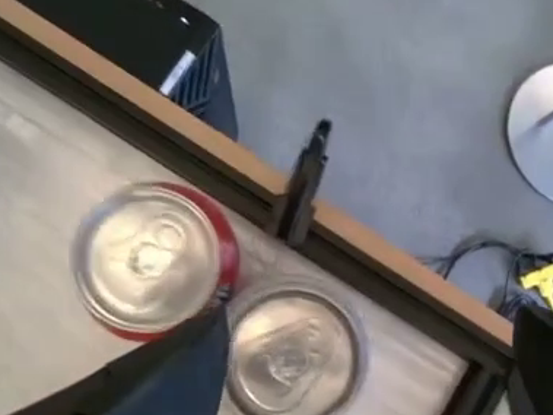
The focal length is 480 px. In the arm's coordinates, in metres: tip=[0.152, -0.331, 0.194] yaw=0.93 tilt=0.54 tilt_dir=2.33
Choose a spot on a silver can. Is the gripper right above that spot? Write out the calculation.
Silver can: pixel (292, 358)
Going straight down, the gripper lands at: (307, 337)
Gap right in the image ≈ -0.010 m
Gap up in the image ≈ -0.014 m
Image right, in the arm's axes = (cos(yaw), sin(yaw)) = (cos(0.93), sin(0.93)) = (0.598, 0.802)
Image up, in the arm's axes = (-sin(yaw), cos(yaw)) = (-0.802, 0.598)
Move = gap right × image right + gap up × image up = -0.010 × (0.598, 0.802) + (-0.014) × (-0.802, 0.598) = (0.005, -0.016) m
Target = tip + move = (0.152, -0.331) + (0.005, -0.016) = (0.157, -0.347) m
Distance to move = √(0.005² + (-0.016)²) = 0.017 m
Lined up (within 0.02 m)? 0.017 < 0.02, so yes
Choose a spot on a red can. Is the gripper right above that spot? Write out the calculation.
Red can: pixel (155, 260)
Going straight down, the gripper lands at: (307, 337)
Gap right in the image ≈ -0.068 m
Gap up in the image ≈ 0.028 m
Image right, in the arm's axes = (cos(yaw), sin(yaw)) = (cos(0.93), sin(0.93)) = (0.598, 0.802)
Image up, in the arm's axes = (-sin(yaw), cos(yaw)) = (-0.802, 0.598)
Move = gap right × image right + gap up × image up = -0.068 × (0.598, 0.802) + 0.028 × (-0.802, 0.598) = (-0.063, -0.038) m
Target = tip + move = (0.152, -0.331) + (-0.063, -0.038) = (0.089, -0.369) m
Distance to move = √((-0.063)² + (-0.038)²) = 0.074 m
Lined up (within 0.02 m)? 0.074 ≥ 0.02, so no
